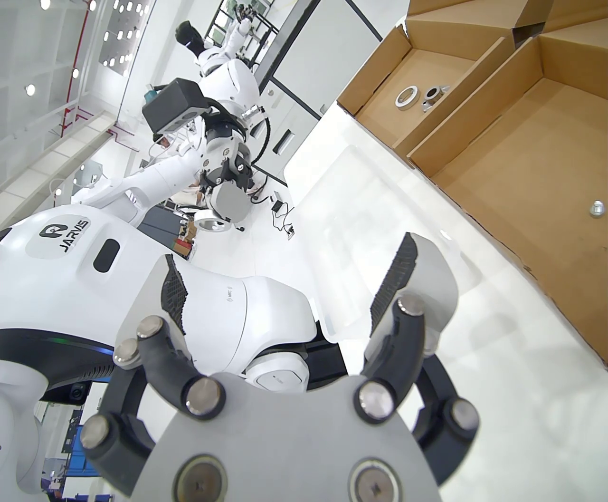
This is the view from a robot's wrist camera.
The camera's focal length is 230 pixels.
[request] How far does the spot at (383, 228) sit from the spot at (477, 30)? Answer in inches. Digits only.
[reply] 13.9
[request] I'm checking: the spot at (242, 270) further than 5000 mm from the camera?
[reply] no
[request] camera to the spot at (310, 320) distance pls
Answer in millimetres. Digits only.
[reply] 565
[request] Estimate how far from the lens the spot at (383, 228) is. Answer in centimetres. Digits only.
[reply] 41.3
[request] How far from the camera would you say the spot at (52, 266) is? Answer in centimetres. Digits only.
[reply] 28.8
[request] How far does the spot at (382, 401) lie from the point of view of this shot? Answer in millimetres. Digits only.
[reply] 54
